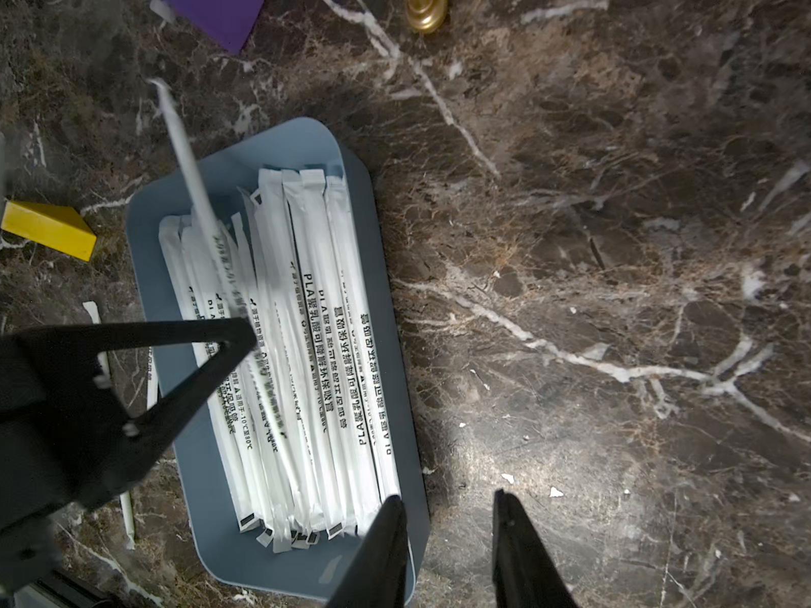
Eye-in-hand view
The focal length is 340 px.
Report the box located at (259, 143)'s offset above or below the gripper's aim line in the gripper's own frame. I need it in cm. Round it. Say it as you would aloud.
up eight centimetres

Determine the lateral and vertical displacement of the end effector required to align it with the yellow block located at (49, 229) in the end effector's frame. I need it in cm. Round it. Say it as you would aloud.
left thirty-six centimetres; up one centimetre

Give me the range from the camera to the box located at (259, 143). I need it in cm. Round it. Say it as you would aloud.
twenty centimetres

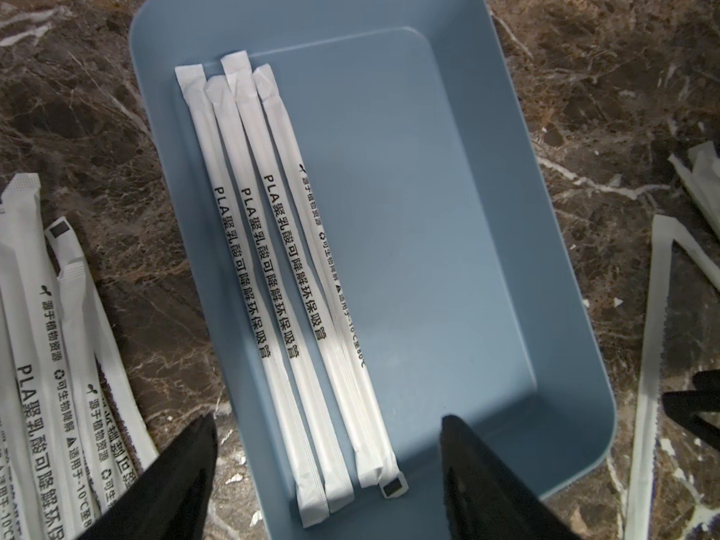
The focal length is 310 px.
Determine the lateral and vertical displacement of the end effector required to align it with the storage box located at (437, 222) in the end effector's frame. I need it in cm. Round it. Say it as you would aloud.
right seven centimetres; up one centimetre

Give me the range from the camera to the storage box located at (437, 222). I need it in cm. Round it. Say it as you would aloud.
twenty centimetres

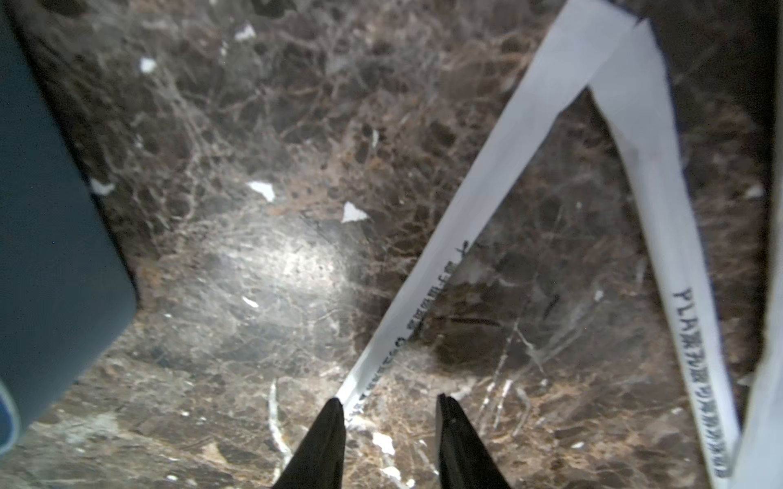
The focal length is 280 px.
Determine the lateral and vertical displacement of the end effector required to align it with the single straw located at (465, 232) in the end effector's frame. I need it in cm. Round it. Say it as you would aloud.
right two centimetres; up five centimetres

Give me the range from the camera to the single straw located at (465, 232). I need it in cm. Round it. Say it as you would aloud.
eight centimetres

